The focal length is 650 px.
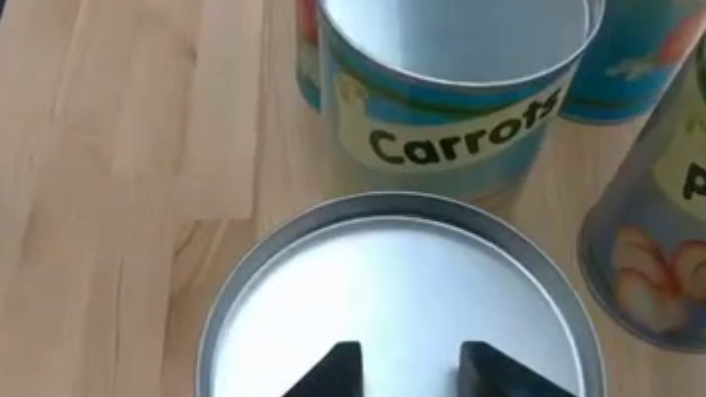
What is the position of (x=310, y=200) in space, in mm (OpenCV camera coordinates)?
(-27, 2, 410)

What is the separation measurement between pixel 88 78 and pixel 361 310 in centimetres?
41.0

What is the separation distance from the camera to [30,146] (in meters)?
0.43

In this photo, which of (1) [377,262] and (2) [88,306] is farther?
(2) [88,306]

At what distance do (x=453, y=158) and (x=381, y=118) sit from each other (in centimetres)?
1.9

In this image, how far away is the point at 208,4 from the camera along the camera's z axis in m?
0.50

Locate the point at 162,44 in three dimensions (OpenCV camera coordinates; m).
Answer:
(-0.137, -0.110, 0.480)

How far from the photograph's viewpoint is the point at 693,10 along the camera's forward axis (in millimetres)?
216

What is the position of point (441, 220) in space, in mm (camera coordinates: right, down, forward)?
(17, 4, 122)

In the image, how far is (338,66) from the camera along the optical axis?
6.04 inches

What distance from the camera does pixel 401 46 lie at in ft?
0.48

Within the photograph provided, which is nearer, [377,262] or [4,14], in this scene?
[377,262]

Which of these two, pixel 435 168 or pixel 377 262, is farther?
pixel 435 168

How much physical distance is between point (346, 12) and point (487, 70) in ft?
0.11

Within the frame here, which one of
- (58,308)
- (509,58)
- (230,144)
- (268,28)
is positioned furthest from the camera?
(268,28)

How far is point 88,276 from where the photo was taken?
379mm

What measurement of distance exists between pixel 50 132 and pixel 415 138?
1.172ft

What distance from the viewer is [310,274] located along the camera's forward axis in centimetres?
11.5

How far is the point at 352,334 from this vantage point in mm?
109

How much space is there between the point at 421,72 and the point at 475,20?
21 mm

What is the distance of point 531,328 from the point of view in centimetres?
10.9

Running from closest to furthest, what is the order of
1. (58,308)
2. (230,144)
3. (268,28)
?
(58,308) → (230,144) → (268,28)

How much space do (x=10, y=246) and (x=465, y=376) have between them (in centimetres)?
36.6
